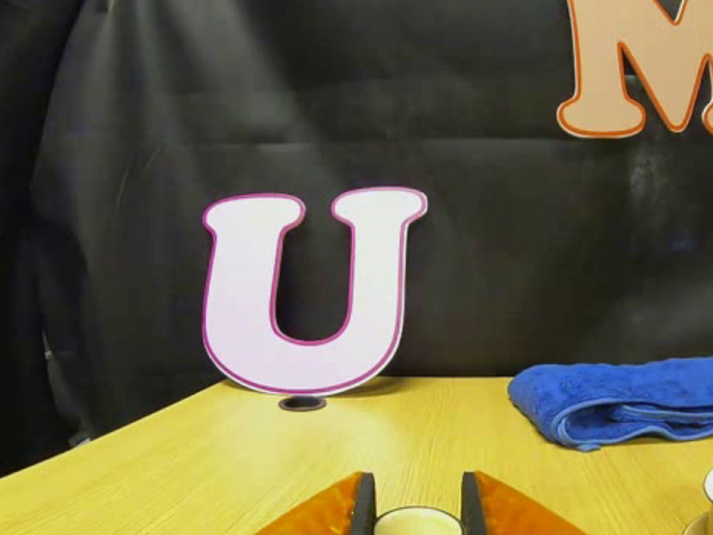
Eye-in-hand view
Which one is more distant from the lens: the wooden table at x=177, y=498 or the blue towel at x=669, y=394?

The blue towel

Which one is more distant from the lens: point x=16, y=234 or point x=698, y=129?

Point x=16, y=234

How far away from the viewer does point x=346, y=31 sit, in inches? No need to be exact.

Approx. 24 inches

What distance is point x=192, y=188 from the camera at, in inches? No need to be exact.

Approx. 26 inches

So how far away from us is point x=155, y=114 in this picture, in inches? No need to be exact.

Approx. 26 inches

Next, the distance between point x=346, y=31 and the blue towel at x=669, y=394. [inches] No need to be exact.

Approx. 25 inches

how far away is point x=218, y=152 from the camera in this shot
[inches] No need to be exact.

Approx. 26 inches

